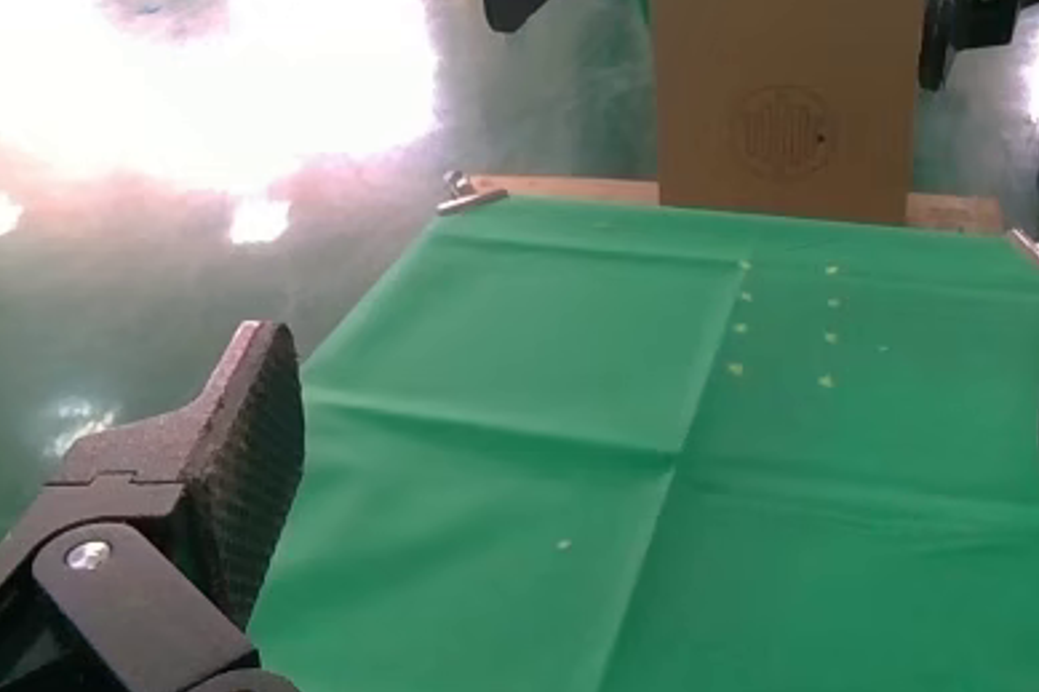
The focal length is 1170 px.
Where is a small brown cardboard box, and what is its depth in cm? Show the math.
Location: (786, 25)
Opposite edges: (655, 69), (914, 88)
Apparent size = √((914 − 655)² + (88 − 69)²) = 260 px
Physical size ≈ 38.2 cm
Distance = focal length × physical size / apparent size = 1170 × 38.2 / 260 = 171.9 cm
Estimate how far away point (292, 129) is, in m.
2.883
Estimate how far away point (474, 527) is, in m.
0.778
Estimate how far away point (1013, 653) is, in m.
0.698
